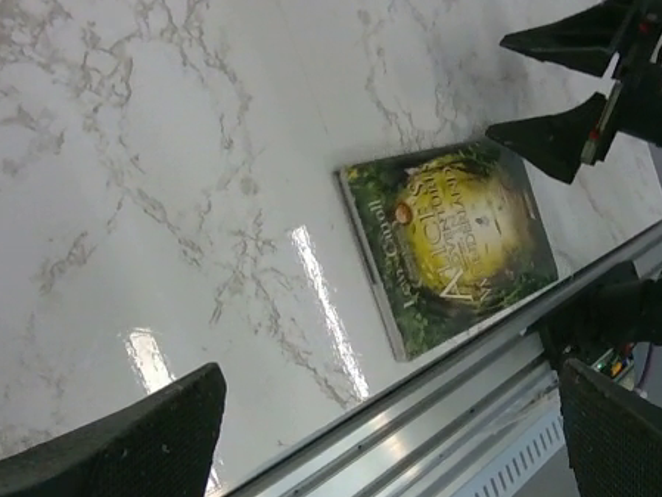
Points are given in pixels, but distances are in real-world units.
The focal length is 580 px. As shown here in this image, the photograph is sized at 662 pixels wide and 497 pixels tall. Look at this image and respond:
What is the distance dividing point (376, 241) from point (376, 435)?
143mm

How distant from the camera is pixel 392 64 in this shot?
0.497m

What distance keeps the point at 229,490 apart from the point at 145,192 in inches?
7.25

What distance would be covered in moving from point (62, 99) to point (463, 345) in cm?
34.0

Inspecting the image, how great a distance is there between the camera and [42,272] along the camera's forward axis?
31.8 cm

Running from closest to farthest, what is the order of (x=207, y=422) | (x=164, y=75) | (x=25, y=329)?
1. (x=207, y=422)
2. (x=25, y=329)
3. (x=164, y=75)

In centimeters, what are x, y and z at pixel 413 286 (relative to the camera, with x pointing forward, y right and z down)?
(43.8, 6.3, 2.9)

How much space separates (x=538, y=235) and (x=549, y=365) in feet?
0.412

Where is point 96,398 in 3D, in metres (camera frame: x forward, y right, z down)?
(0.318, -0.125, 0.081)

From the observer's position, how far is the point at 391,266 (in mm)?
433

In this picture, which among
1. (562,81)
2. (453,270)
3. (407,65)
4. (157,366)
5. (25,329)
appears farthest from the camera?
(562,81)

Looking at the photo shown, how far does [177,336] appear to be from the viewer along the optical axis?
349 millimetres

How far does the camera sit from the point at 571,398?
0.396ft

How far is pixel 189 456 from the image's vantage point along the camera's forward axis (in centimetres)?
11.8

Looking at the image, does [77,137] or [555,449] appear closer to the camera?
[77,137]

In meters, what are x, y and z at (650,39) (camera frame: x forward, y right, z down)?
(0.415, 0.238, -0.156)

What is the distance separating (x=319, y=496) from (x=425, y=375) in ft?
0.425

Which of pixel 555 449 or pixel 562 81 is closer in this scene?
pixel 555 449

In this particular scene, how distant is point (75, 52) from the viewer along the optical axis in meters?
0.354

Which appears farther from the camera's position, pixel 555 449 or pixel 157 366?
pixel 555 449

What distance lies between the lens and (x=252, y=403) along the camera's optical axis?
36.5 cm

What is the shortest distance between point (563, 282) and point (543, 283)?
0.065 metres

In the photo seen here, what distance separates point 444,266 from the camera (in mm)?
458
